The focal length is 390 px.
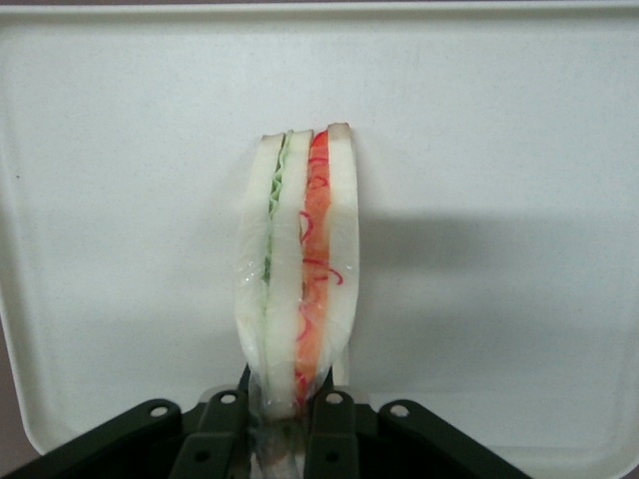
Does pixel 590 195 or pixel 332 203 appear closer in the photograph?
pixel 332 203

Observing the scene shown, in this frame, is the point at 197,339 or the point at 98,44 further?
the point at 197,339

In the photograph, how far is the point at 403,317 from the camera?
22.5cm

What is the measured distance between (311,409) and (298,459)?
1.6cm

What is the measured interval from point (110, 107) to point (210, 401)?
169 millimetres

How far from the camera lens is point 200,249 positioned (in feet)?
0.724

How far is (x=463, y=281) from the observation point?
0.219m

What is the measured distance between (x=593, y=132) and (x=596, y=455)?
0.198 metres

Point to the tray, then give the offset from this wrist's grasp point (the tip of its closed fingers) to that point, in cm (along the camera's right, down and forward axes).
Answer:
(519, 150), offset (11.5, -10.2, 3.8)

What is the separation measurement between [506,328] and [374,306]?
0.256 ft

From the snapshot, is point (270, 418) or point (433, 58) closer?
point (270, 418)

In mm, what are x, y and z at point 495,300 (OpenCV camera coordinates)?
(99, 32, 221)

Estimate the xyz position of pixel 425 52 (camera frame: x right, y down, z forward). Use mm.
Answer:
(52, -96, 192)

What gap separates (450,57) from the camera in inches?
7.57

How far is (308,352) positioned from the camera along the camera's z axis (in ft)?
0.421

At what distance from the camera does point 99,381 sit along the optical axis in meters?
0.244

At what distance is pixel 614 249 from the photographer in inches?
8.33

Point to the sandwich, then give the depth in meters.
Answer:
[298, 269], 0.140 meters

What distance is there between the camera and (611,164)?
0.660 ft
